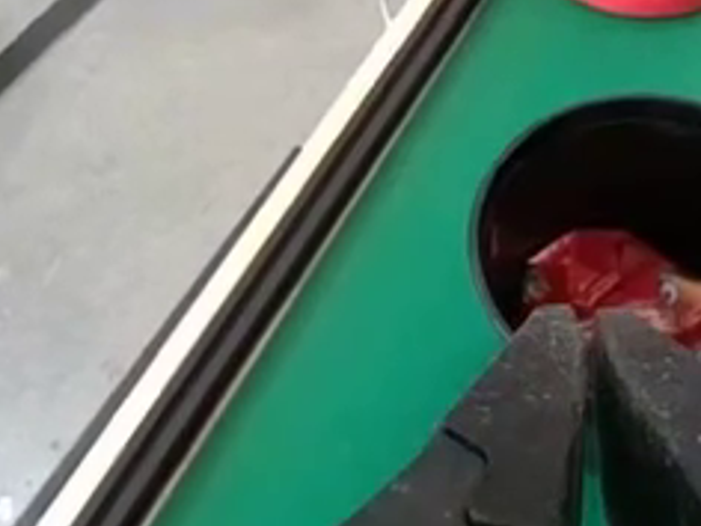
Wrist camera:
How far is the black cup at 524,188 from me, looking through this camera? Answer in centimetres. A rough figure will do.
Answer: About 43 cm
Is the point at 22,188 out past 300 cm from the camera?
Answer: No
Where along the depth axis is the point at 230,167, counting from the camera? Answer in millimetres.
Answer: About 1621 mm
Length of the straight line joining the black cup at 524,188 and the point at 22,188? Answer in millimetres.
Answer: About 1379 mm
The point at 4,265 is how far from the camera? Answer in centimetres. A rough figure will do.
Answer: About 159 cm
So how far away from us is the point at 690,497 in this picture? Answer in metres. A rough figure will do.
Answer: About 0.07 m
